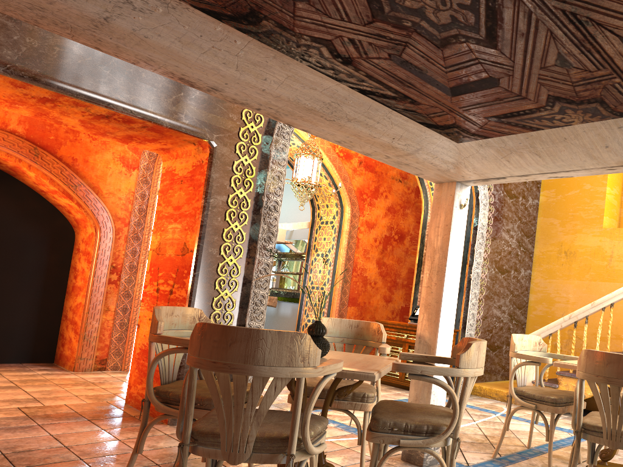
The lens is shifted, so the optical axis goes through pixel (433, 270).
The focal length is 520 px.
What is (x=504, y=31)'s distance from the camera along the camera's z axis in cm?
223

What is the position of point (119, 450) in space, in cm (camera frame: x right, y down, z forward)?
(-243, 140, 401)

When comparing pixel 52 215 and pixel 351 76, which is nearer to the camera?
pixel 351 76

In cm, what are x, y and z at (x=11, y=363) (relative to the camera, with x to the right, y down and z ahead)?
(-577, 127, 706)

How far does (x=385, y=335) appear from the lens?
4.39 metres

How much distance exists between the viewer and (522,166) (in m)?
3.88

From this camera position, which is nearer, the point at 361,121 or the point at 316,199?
the point at 361,121

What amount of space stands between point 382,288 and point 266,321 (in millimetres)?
3412

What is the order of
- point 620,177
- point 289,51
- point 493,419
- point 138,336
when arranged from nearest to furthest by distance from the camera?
point 289,51 → point 138,336 → point 493,419 → point 620,177

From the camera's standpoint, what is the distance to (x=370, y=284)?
11.0 m

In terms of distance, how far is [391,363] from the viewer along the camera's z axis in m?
3.51

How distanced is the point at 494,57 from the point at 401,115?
39.9 inches

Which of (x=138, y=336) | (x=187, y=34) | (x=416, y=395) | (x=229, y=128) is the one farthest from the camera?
(x=138, y=336)

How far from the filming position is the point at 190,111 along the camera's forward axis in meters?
4.85

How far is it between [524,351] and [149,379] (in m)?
3.42

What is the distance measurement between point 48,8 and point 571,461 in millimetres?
3943

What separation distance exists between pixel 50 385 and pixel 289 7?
5917mm

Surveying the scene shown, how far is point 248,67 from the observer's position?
8.95 ft

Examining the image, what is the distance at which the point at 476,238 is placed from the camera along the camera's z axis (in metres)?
8.44

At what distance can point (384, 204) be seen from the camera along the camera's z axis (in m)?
11.2

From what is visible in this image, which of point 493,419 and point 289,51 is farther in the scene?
point 493,419

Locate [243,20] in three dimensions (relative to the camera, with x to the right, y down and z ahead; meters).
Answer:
(-0.90, -1.14, 2.37)

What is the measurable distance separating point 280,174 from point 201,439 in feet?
11.7
